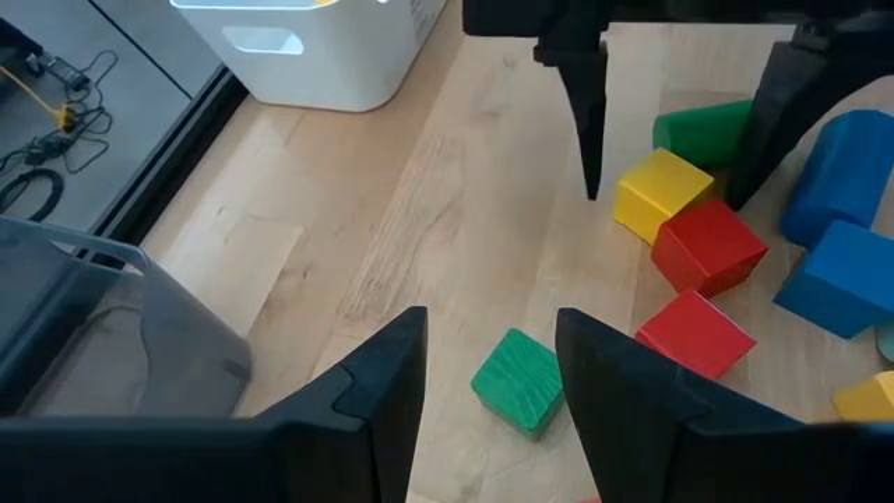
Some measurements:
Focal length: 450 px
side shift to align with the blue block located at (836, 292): right by 0.135 m
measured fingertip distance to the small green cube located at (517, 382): 0.070 m
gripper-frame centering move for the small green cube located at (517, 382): right by 0.015 m; down by 0.048 m
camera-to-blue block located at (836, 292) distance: 0.169 m
